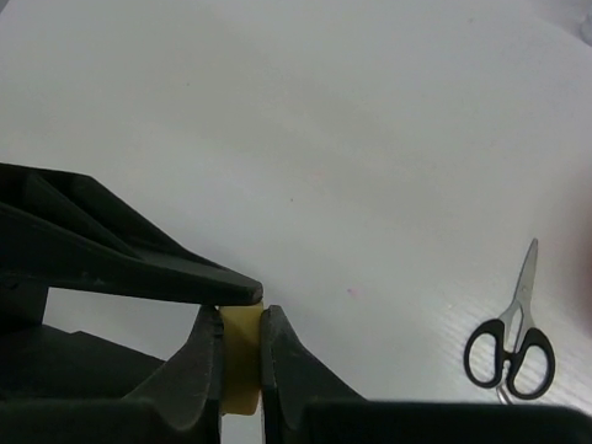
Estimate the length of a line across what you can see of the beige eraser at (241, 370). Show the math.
Physical size ≈ 2.8 cm
Endpoints: (241, 306), (241, 413)
Apparent size = 413 - 306 = 107 px
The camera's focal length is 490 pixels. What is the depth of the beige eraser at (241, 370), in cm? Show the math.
Distance from the camera = focal length * physical size / apparent size = 490 * 2.8 / 107 = 12.8 cm
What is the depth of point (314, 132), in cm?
43.9
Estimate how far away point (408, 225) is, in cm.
39.4
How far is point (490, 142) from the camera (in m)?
0.385
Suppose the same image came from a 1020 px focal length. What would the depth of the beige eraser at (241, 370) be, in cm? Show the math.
Distance from the camera = focal length * physical size / apparent size = 1020 * 2.8 / 107 = 26.7 cm
